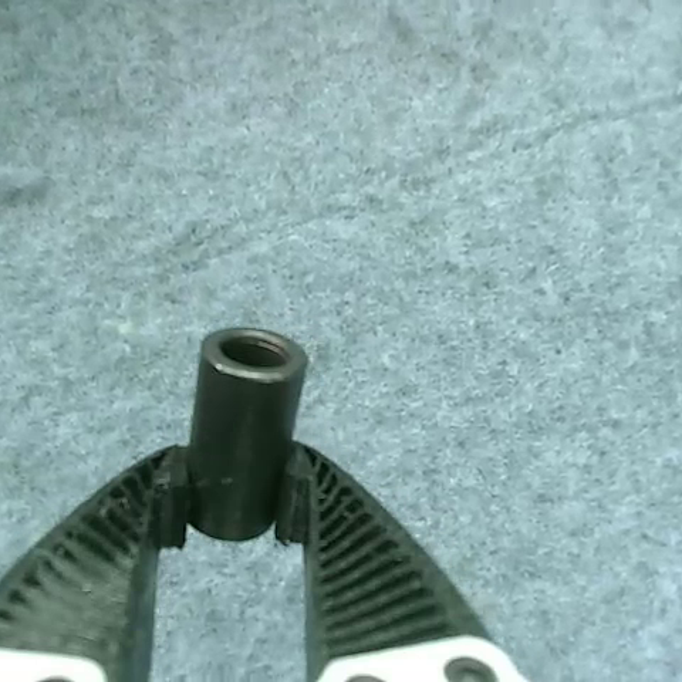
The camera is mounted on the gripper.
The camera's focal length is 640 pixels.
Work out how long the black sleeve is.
1.5 inches
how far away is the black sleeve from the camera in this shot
4.2 inches
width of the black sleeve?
0.7 inches
